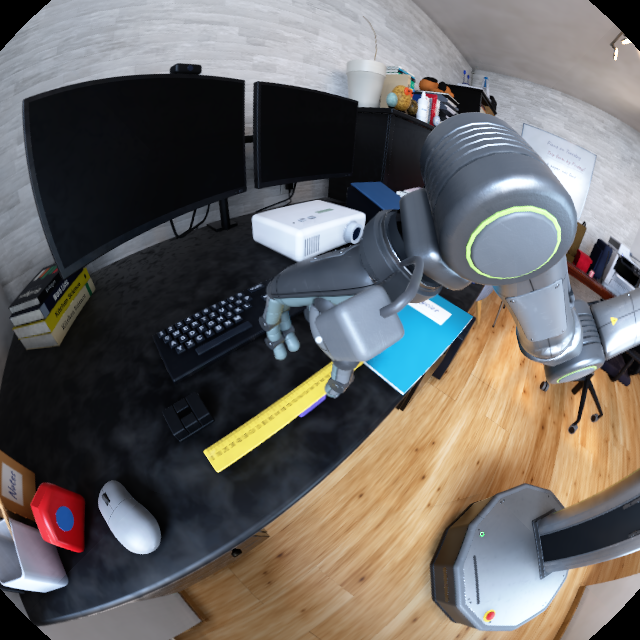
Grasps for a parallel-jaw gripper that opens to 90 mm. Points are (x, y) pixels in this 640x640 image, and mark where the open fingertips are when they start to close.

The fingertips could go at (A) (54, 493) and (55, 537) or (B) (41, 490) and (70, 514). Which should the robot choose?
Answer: B

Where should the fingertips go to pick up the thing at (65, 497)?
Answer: [[53, 547], [57, 482]]

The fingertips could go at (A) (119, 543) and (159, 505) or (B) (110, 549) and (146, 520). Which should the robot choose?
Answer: A

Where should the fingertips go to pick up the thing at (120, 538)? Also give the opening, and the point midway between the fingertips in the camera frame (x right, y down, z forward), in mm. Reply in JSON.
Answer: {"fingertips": [[112, 535], [146, 493]], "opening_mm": 85, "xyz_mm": [-232, 237, 175]}

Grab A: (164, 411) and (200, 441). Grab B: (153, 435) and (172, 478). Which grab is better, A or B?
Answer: A

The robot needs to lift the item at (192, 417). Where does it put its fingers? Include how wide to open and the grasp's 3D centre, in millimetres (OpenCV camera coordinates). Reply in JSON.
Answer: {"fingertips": [[174, 443], [210, 400]], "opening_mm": 84, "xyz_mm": [-176, 140, 296]}

